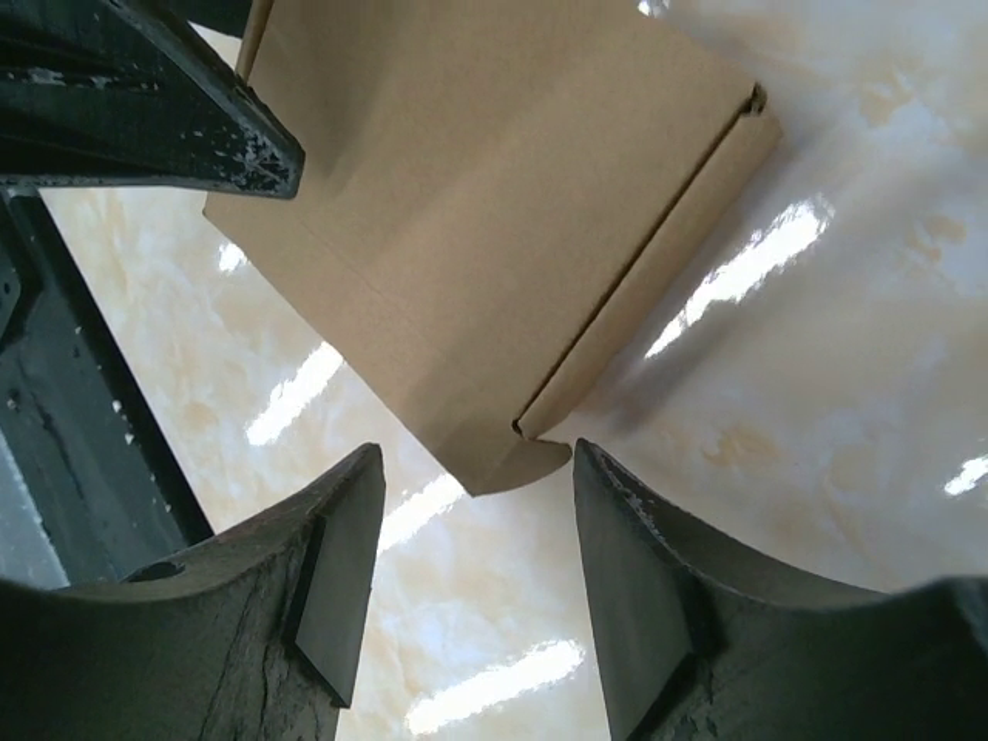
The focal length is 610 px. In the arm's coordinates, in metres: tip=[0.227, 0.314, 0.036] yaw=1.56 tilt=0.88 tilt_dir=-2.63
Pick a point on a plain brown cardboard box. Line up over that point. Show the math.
Plain brown cardboard box: pixel (522, 162)
Going straight down, the gripper lands at: (478, 457)
Error right in the image: about 0.013 m
Error up in the image: about 0.068 m
Image right, in the arm's axes = (cos(yaw), sin(yaw)) = (cos(1.56), sin(1.56)) = (0.011, 1.000)
Image up, in the arm's axes = (-sin(yaw), cos(yaw)) = (-1.000, 0.011)
Move = error right * image right + error up * image up = 0.013 * (0.011, 1.000) + 0.068 * (-1.000, 0.011) = (-0.068, 0.014) m
Goal = tip + move = (0.227, 0.314) + (-0.068, 0.014) = (0.159, 0.328) m
Distance to move = sqrt((-0.068)^2 + 0.014^2) = 0.069 m
Lined up before the move (within 0.02 m)? 0.069 >= 0.02, so no
